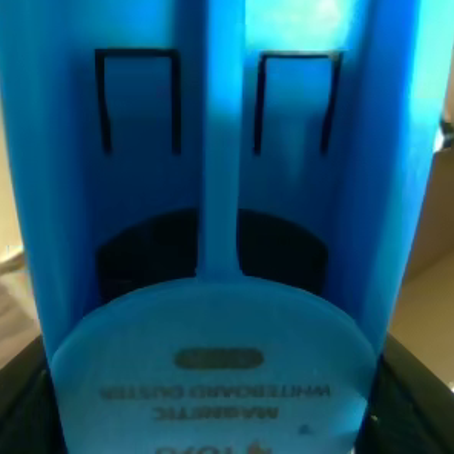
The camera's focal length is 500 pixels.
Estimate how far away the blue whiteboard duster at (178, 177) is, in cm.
6.4
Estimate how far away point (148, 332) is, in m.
0.070
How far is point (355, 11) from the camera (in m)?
0.063
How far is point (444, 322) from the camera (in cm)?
21.6
